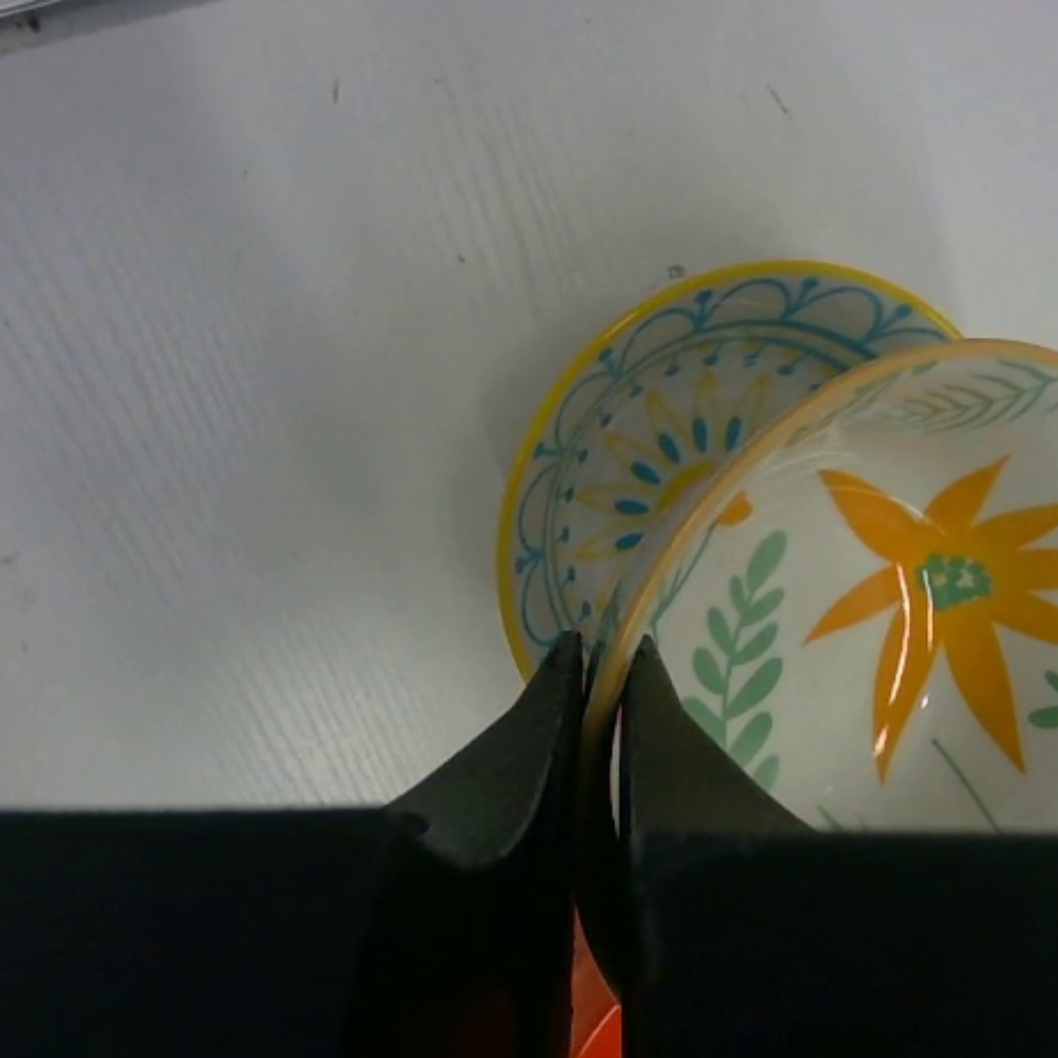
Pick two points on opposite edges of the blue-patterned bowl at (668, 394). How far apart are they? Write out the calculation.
Physical size ~ 9.3 cm
Edge pixels: (499, 560), (858, 270)
Apparent size = sqrt((858 - 499)**2 + (560 - 270)**2) = 461 px
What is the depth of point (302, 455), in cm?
20.9
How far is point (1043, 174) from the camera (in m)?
0.246
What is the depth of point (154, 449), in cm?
20.0
